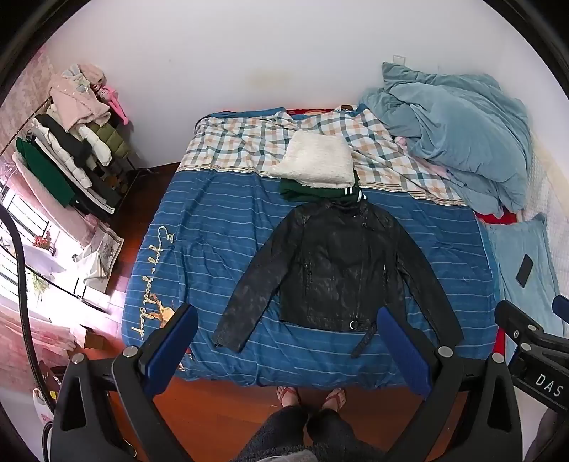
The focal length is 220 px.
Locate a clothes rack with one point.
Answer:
[68,156]

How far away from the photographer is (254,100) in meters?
1.120

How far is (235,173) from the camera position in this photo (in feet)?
2.954

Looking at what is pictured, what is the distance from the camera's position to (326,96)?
1.051 metres

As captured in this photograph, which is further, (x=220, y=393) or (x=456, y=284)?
(x=220, y=393)

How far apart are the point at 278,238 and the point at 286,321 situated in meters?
0.267

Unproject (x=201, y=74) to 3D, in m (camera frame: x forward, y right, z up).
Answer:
(0.954, -0.474, 0.955)

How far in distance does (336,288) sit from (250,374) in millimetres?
352

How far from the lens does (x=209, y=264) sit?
688mm

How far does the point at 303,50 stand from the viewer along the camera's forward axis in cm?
82.6

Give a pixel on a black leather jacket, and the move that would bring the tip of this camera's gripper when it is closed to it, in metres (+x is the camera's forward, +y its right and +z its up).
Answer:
(334, 274), offset (0.492, 0.156, -0.077)

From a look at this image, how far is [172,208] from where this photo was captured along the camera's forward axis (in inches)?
32.17

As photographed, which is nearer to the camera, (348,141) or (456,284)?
(456,284)

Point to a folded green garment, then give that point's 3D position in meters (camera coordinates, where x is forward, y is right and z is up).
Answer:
(313,190), at (0.748, 0.111, 0.161)

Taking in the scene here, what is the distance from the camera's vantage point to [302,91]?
1.043 meters

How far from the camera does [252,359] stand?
1.693 feet

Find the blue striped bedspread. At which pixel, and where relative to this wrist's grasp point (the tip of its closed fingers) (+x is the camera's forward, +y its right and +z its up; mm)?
(213, 227), offset (633, -248, 65)

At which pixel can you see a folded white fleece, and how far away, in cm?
[317, 160], 71.8 cm

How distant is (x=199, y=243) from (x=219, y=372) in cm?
44.3

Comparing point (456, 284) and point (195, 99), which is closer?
point (456, 284)

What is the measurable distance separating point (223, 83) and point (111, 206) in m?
1.097

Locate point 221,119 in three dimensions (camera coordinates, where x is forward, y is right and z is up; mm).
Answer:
(1139, -369, 708)
